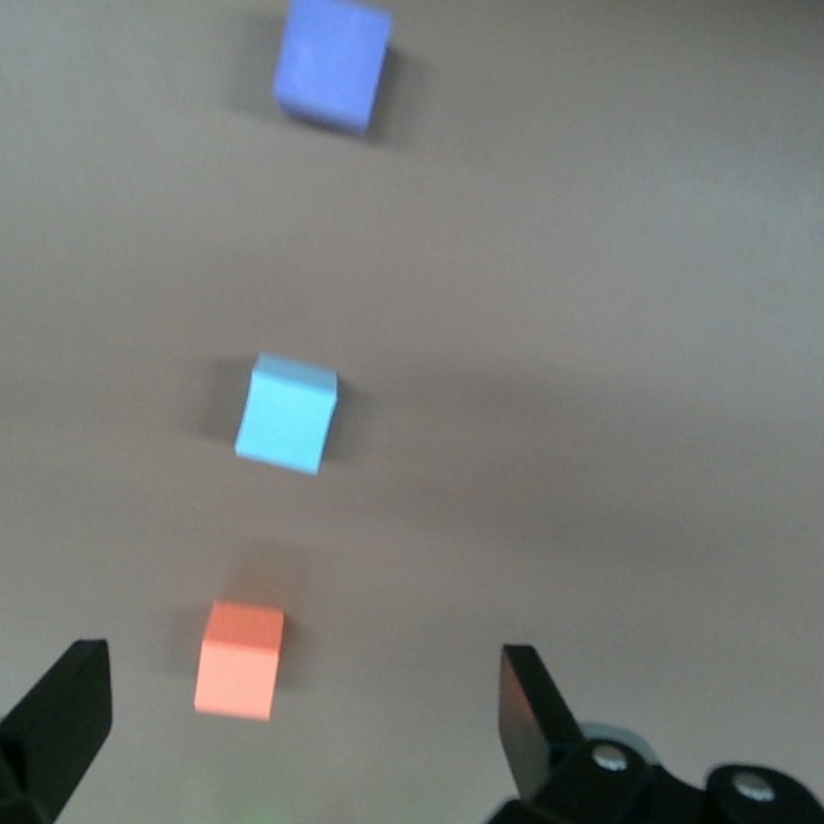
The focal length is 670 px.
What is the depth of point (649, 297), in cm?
50.9
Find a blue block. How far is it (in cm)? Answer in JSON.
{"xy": [287, 416], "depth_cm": 46.2}
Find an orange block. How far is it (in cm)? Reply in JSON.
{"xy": [240, 659], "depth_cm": 52.1}
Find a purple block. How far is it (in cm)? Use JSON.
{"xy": [331, 59], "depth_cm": 40.0}
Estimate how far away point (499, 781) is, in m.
0.640
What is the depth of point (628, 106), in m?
0.468
